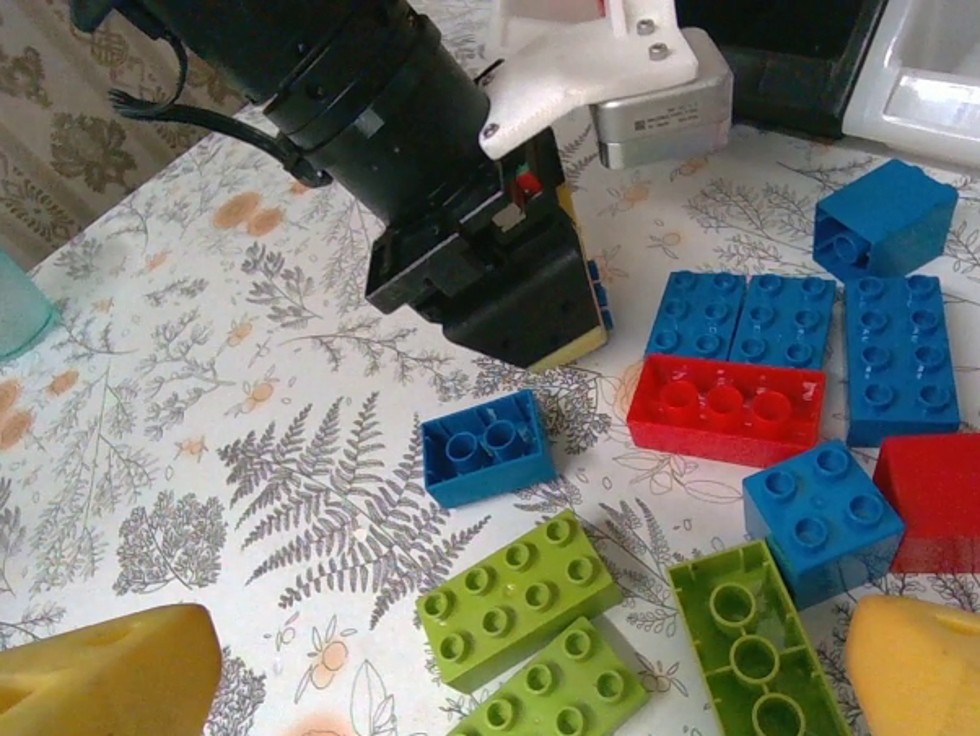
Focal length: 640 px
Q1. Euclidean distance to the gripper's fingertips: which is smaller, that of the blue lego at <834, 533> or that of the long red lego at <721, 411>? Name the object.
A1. blue lego

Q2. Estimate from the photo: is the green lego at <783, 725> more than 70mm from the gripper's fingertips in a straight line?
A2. yep

